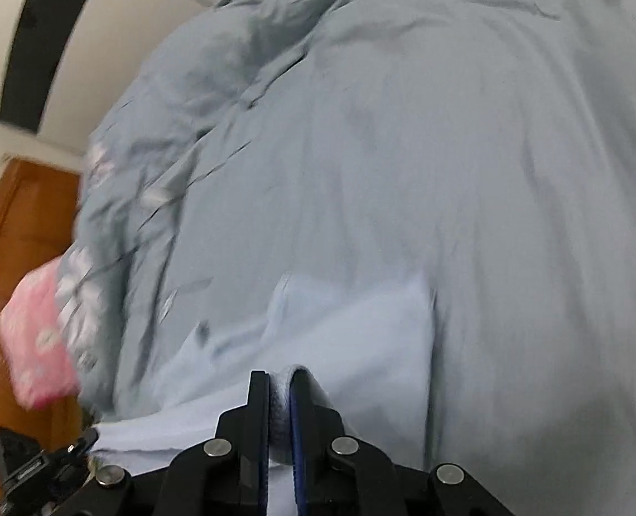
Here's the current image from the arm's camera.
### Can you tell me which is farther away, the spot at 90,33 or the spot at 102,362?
The spot at 90,33 is farther.

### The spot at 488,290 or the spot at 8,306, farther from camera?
That's the spot at 8,306.

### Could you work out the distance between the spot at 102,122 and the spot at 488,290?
It comes to 85.9 cm.

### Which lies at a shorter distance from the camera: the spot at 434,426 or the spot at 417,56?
It looks like the spot at 434,426 is nearer.

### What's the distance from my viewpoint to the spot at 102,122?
Close to 67.0 cm.

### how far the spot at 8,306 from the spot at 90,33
Roughly 110.4 cm in a straight line.

